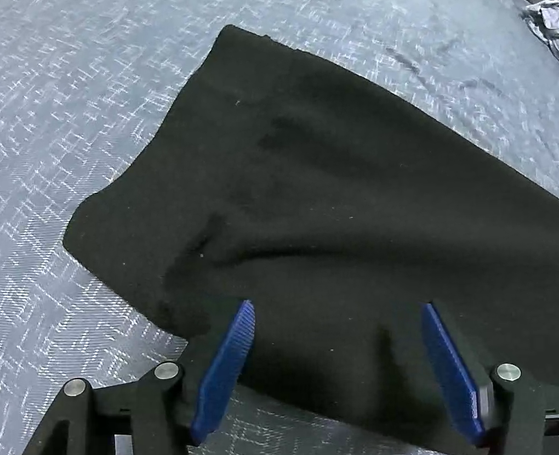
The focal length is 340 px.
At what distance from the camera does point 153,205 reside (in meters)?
0.17

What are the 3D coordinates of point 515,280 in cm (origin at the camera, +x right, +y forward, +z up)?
(16.0, 18.8, -3.9)

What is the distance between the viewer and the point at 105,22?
228 millimetres

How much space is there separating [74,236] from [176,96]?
111 millimetres

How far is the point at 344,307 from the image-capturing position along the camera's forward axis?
16.6 cm

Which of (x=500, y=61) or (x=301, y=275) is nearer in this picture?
(x=301, y=275)

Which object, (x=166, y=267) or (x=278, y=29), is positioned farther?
(x=278, y=29)

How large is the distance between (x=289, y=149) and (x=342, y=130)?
0.04m

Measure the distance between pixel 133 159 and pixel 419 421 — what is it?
21.5 cm

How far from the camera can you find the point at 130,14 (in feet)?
0.78

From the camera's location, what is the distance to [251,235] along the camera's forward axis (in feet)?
0.56

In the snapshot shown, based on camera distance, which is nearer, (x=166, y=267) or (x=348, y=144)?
(x=166, y=267)

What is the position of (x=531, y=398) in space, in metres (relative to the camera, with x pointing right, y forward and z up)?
(0.056, 0.055, -0.042)

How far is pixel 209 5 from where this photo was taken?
261 millimetres

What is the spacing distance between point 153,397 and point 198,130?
15.9 centimetres

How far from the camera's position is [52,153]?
171 millimetres

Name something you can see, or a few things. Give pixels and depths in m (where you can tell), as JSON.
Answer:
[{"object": "black garment", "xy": [380, 190], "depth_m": 0.196}, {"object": "blue bedspread", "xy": [34, 102]}]

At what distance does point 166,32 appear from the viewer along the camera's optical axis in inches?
9.17
